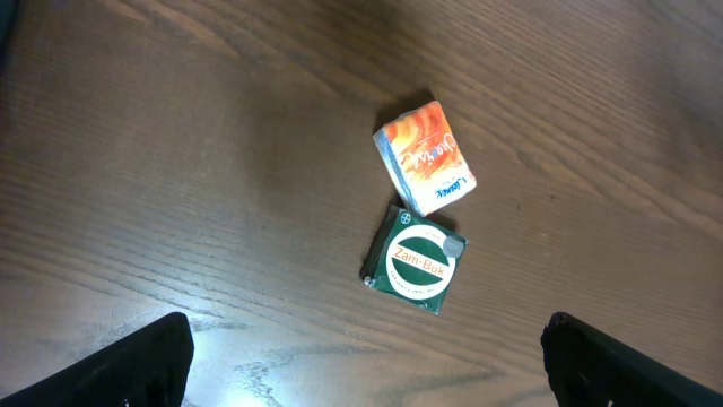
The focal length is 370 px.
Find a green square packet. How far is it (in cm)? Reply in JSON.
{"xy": [415, 253], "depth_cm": 26.9}
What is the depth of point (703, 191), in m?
0.394
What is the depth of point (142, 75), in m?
0.239
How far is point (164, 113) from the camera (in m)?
0.243
